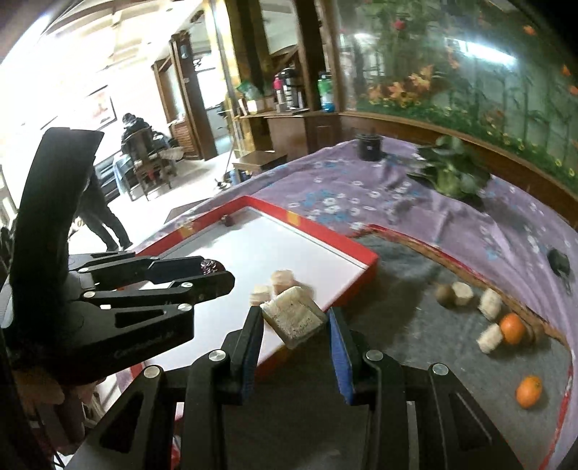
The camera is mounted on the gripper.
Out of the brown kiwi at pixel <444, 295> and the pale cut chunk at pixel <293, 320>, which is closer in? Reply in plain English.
Of the pale cut chunk at pixel <293, 320> and the brown kiwi at pixel <444, 295>, the one nearer the lens is the pale cut chunk.
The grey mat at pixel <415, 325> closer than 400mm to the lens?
yes
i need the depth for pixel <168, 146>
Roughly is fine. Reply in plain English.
In this image, the depth of pixel <168, 146> is roughly 2792mm.
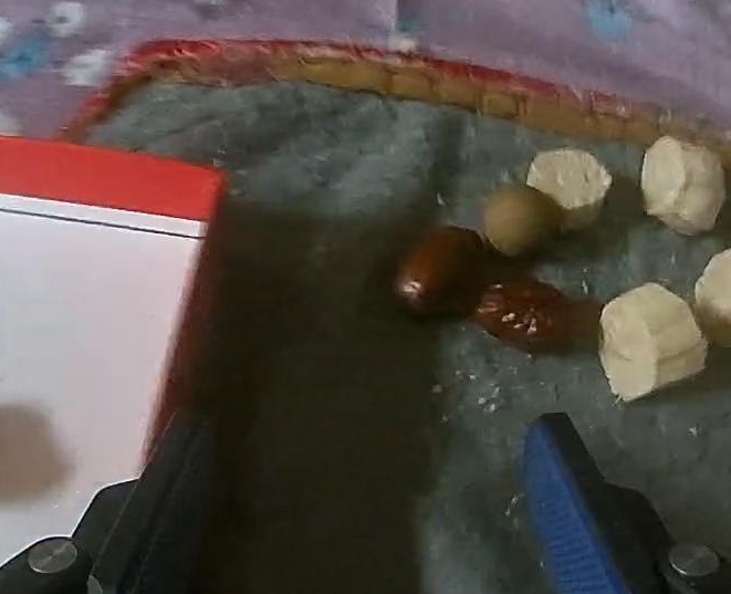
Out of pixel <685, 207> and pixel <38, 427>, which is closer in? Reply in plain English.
Of pixel <38, 427> and pixel <685, 207>, the one nearer the lens is pixel <38, 427>.
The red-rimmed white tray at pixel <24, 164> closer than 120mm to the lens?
no
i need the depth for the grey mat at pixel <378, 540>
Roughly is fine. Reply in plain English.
In this image, the depth of the grey mat at pixel <378, 540> is roughly 155mm.
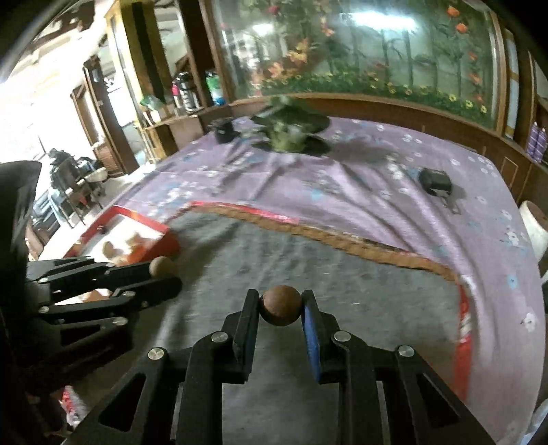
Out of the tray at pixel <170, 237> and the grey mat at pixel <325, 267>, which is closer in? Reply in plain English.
Of the grey mat at pixel <325, 267> and the tray at pixel <170, 237>, the one nearer the lens is the grey mat.
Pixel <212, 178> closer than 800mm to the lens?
yes
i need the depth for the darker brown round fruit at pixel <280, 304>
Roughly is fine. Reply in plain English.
In this image, the depth of the darker brown round fruit at pixel <280, 304> is roughly 105mm.
